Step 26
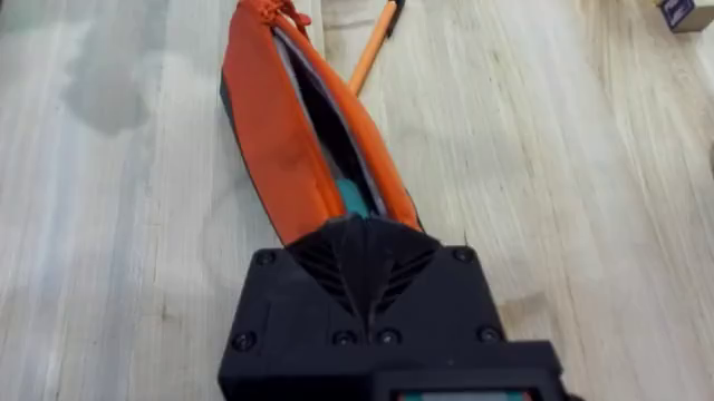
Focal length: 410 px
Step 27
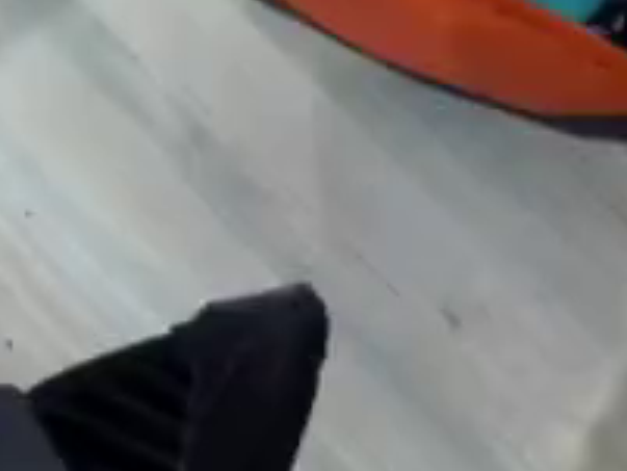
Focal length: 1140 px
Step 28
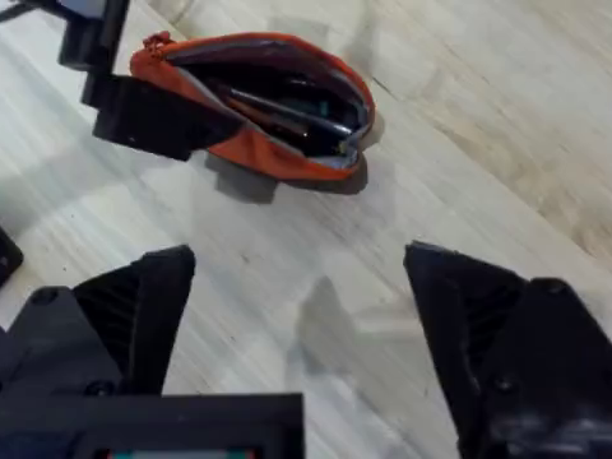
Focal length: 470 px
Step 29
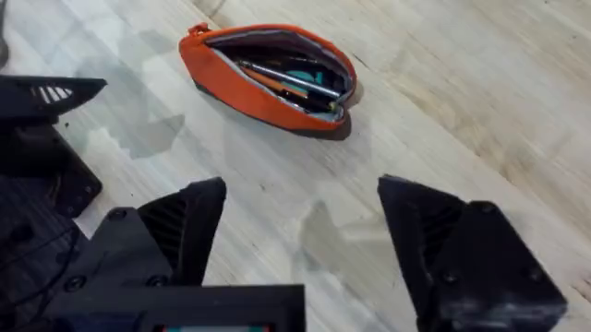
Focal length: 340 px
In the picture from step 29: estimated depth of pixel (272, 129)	0.456 m.
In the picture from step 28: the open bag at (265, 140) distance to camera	0.370 m.
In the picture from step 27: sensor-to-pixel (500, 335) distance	0.442 m.
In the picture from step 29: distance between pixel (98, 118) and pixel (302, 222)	0.350 m.
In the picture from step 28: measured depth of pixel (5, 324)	0.494 m.
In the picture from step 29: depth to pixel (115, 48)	0.518 m.
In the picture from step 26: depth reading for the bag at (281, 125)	0.230 m.
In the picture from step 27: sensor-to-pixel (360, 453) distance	0.461 m.
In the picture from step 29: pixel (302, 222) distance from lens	0.436 m.
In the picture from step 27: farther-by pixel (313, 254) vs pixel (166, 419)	0.319 m.
